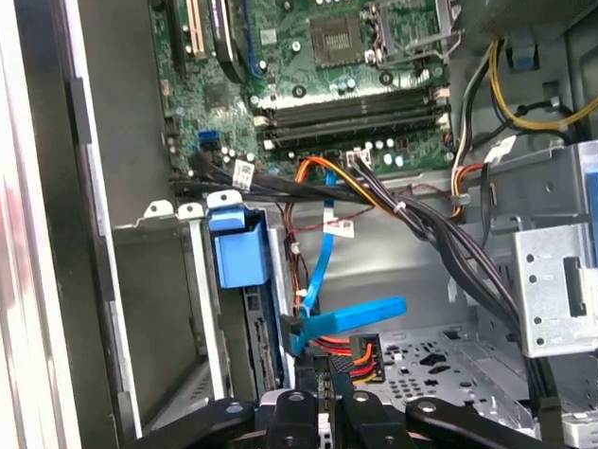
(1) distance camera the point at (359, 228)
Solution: 13.4in or so.
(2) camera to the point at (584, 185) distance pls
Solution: Roughly 6.9in.
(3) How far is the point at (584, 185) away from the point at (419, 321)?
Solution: Looks like 7.7in.
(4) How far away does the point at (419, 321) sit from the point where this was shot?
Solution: The depth is 13.3in.
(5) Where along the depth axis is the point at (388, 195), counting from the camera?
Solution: That's 10.5in.
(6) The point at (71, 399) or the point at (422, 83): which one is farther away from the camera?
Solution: That would be the point at (422, 83).
